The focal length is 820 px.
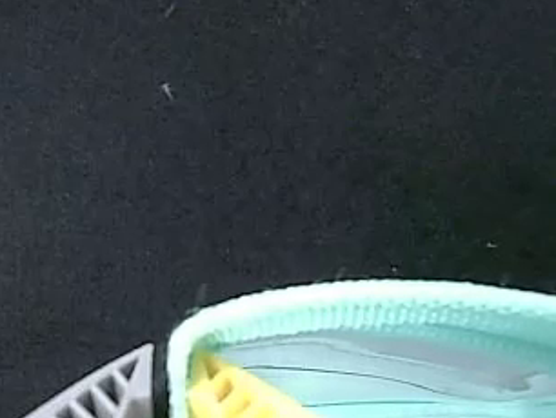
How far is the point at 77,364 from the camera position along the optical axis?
0.281 meters

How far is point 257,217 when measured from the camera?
0.972 ft

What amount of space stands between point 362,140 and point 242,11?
66mm

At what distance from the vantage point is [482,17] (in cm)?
31.7

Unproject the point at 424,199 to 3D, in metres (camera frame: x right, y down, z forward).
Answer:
(0.052, -0.003, 0.302)

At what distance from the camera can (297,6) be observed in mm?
314

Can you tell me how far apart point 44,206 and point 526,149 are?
175 millimetres

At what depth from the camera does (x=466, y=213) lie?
0.302 meters

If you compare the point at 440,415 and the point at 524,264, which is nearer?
the point at 440,415

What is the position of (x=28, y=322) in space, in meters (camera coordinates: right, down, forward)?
(-0.088, 0.040, 0.283)

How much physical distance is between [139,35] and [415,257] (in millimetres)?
130

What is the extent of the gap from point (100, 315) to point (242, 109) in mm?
91

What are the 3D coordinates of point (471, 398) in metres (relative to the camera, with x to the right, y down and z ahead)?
(0.037, 0.036, 0.160)

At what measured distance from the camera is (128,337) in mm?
284

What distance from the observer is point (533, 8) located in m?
0.320

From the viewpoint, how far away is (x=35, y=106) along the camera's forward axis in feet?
0.984

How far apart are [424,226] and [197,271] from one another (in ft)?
0.271

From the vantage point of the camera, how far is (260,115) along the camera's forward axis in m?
0.304

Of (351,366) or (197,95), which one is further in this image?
(197,95)

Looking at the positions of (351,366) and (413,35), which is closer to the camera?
(351,366)

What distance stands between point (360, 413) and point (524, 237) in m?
0.163
